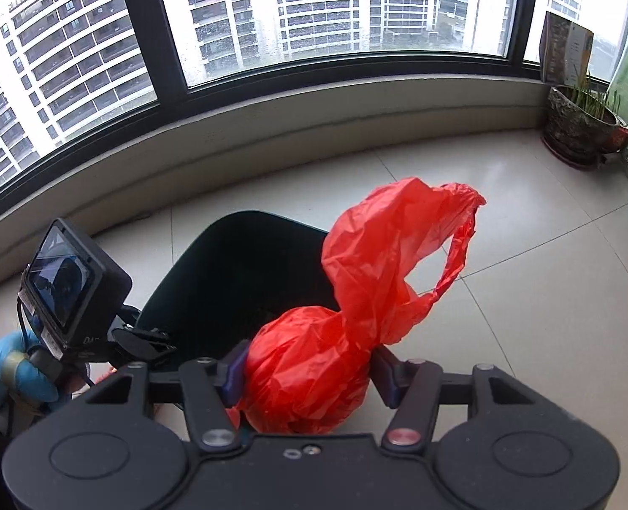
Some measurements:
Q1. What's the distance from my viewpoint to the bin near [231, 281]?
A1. around 40.8 cm

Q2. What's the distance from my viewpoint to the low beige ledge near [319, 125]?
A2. around 75.5 cm

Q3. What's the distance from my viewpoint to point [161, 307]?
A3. around 32.5 cm

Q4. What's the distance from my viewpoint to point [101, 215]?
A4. around 70.6 cm

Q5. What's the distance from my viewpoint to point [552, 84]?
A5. around 79.7 cm

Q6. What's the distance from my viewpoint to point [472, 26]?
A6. around 68.2 cm

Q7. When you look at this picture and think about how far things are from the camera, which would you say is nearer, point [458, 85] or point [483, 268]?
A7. point [483, 268]

